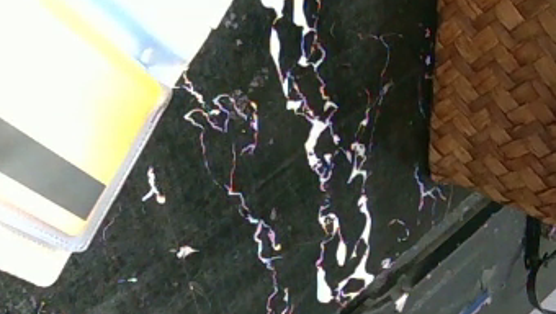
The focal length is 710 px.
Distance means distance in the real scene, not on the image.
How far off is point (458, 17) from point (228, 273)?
0.14 meters

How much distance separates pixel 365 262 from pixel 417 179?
0.05 meters

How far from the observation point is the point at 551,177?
0.989 feet

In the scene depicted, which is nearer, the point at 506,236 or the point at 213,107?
the point at 213,107

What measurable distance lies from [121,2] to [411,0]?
149 mm

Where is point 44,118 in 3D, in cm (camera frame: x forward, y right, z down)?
(19.3, -6.5, -1.1)

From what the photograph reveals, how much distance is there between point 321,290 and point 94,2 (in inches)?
7.71

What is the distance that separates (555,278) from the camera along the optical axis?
1.813 feet

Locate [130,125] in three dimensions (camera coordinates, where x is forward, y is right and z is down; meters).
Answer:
(0.216, -0.046, -0.010)

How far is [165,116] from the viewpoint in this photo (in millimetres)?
241

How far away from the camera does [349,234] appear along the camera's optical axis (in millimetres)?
343

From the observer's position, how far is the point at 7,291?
217mm

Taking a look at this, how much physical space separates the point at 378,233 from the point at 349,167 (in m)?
0.05

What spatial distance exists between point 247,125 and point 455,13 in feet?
0.33

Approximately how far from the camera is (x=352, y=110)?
0.31m

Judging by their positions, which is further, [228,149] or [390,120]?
[390,120]

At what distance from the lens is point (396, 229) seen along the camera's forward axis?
37.3 centimetres

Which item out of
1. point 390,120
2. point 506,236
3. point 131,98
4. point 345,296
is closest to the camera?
point 131,98

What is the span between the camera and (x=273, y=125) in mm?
281

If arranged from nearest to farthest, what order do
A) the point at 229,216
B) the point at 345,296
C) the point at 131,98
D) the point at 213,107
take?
the point at 131,98 < the point at 213,107 < the point at 229,216 < the point at 345,296

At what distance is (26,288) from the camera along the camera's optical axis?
8.71 inches

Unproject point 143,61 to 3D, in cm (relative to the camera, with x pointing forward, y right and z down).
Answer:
(21.5, -4.1, -2.9)

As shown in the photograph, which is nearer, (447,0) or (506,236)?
(447,0)
